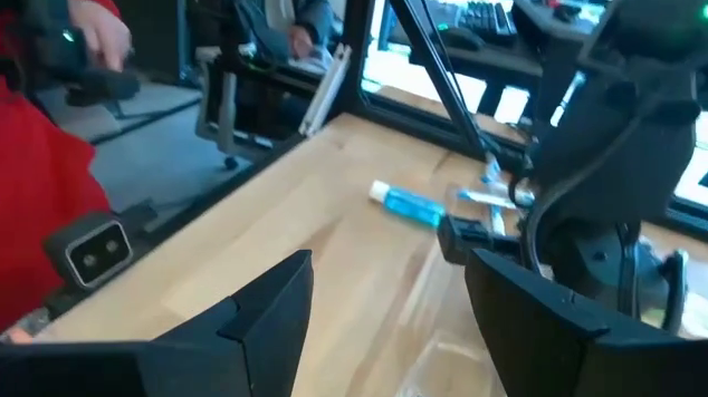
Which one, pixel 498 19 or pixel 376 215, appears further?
pixel 498 19

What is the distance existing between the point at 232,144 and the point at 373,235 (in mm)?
1029

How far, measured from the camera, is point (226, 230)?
1.203 ft

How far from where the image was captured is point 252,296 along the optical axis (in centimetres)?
7.4

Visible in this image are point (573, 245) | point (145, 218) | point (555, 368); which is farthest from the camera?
point (145, 218)

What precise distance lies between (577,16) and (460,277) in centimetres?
79.6

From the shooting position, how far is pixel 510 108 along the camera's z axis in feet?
2.742

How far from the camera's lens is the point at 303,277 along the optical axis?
0.298ft

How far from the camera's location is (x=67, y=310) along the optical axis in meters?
0.277

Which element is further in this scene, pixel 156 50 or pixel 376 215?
pixel 156 50

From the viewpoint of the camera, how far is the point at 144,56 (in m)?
2.481

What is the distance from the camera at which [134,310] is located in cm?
28.6

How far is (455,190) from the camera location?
1.574 ft

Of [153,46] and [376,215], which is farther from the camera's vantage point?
[153,46]

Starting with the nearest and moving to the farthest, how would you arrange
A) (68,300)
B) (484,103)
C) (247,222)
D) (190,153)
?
1. (68,300)
2. (247,222)
3. (484,103)
4. (190,153)

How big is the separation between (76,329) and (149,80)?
8.777 feet

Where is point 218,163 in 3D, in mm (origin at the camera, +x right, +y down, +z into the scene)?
(-687, -178, 1841)

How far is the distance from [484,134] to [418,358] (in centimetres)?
37.7

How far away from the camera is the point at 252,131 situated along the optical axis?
1266 millimetres

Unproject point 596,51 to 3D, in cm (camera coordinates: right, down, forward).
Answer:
(15.3, -9.3, 22.3)

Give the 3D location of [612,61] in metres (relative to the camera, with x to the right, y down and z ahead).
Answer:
(0.160, -0.085, 0.218)

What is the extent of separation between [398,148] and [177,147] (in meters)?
1.691

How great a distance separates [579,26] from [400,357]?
82.9cm
